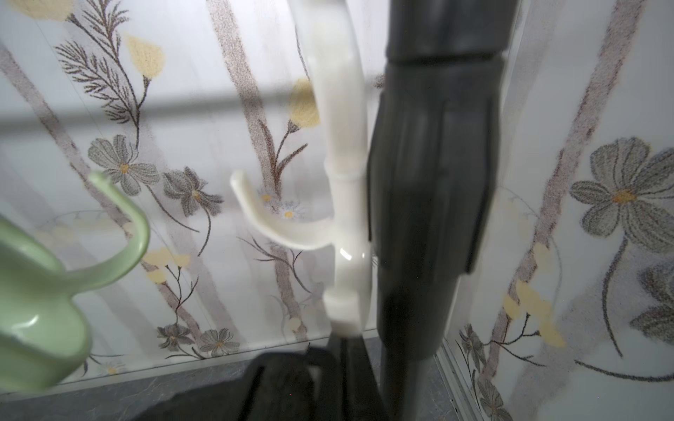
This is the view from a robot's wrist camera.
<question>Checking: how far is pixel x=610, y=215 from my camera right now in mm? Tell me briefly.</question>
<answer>Pixel x=610, y=215 has a depth from the camera of 244 mm.</answer>
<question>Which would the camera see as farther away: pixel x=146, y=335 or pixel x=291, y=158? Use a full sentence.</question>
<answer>Seen from the camera, of pixel x=146, y=335 and pixel x=291, y=158 the further one is pixel x=146, y=335.</answer>
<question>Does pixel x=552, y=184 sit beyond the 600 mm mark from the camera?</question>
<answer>no</answer>
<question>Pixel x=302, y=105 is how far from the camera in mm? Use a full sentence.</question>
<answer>In this image, the depth of pixel x=302, y=105 is roughly 390 mm.</answer>
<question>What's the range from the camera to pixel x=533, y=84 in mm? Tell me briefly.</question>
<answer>The depth of pixel x=533, y=84 is 312 mm.</answer>
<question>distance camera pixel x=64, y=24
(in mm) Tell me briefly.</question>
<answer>The image puts pixel x=64, y=24 at a depth of 305 mm.</answer>
